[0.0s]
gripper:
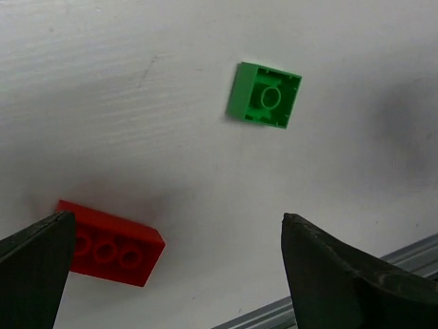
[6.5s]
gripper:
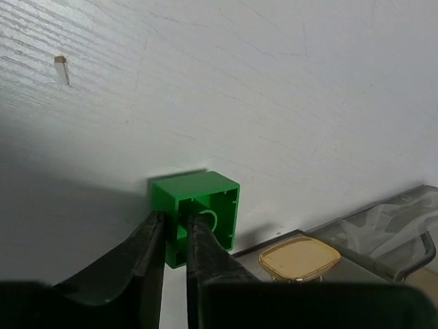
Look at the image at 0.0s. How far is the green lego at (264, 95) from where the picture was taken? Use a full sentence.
The green lego at (264, 95) is at a depth of 0.223 meters.

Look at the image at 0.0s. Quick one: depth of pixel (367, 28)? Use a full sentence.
In camera coordinates, pixel (367, 28) has a depth of 0.258 meters.

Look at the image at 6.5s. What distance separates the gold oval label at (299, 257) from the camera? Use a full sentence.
The gold oval label at (299, 257) sits 0.179 meters from the camera.

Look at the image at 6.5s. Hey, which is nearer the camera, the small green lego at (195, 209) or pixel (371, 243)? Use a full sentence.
In the depth comparison of the small green lego at (195, 209) and pixel (371, 243), the closer one is the small green lego at (195, 209).

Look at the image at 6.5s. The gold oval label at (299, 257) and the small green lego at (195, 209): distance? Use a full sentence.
The Euclidean distance from the gold oval label at (299, 257) to the small green lego at (195, 209) measures 0.063 meters.

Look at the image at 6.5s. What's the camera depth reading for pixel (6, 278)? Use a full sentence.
Relative to the camera, pixel (6, 278) sits at a depth of 0.129 meters.

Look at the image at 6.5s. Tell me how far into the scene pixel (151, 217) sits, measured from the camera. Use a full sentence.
The image puts pixel (151, 217) at a depth of 0.135 meters.

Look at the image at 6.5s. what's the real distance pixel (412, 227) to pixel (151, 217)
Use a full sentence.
Pixel (412, 227) and pixel (151, 217) sit about 0.181 meters from each other.

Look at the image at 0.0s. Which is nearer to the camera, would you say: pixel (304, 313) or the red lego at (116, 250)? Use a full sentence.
Between pixel (304, 313) and the red lego at (116, 250), the one that comes first in depth is pixel (304, 313).

